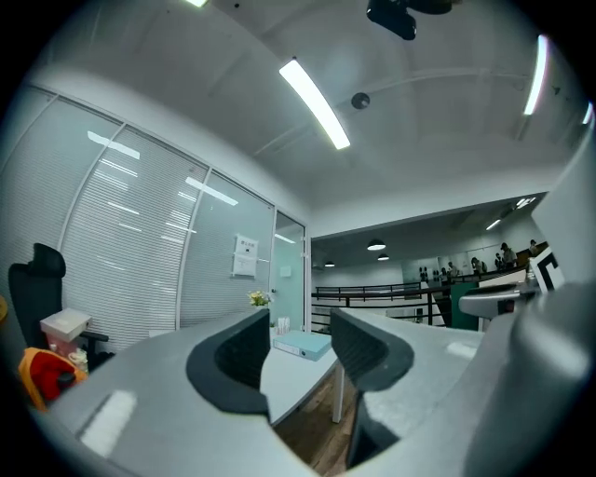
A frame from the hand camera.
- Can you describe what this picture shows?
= A wide-angle view of an office with a white table between dark gripper fingers, glass partitions with blinds on the left, bright ceiling lights and a railing in the background.
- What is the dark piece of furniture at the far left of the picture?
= A black office chair
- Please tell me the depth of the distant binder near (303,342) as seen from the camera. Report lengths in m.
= 0.73
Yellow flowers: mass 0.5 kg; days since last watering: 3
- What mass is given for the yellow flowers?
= The mass given for the yellow flowers is 0.5 kg.
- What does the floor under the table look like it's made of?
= The floor looks like it's made of brown wood planks.
